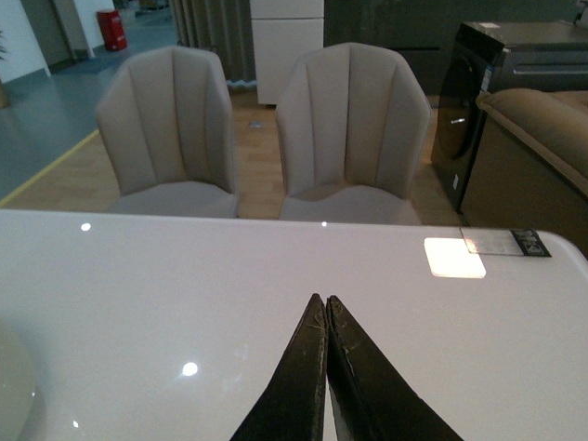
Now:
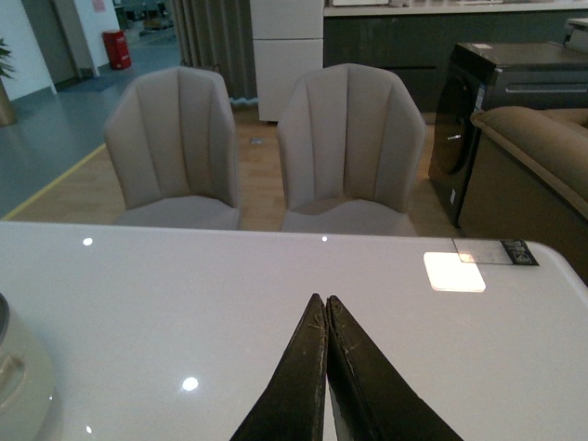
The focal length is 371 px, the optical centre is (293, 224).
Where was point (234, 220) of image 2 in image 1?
[232, 207]
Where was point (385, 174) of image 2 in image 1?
[387, 159]
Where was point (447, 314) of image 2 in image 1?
[453, 306]
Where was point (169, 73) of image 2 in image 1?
[163, 52]
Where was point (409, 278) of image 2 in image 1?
[413, 269]
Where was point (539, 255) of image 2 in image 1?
[551, 245]
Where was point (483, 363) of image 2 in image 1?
[492, 359]
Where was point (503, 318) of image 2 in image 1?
[513, 312]
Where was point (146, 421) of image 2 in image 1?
[135, 422]
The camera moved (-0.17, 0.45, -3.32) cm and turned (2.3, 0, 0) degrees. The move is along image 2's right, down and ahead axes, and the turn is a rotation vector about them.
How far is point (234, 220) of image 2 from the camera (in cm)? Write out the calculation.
In image 1: (232, 207)
Lens distortion: small
Without the rotation = (232, 207) rotated by (-2.3, 0, 0) degrees = (232, 222)
Shift in x = 232 - 234 = -2 px, too small to triangulate
Depth ≈ 125.4 cm
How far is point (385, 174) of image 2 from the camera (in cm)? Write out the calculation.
In image 1: (387, 159)
Lens distortion: small
Without the rotation = (387, 159) rotated by (-2.3, 0, 0) degrees = (386, 174)
Shift in x = 386 - 385 = 1 px, too small to triangulate
Depth ≈ 117.1 cm
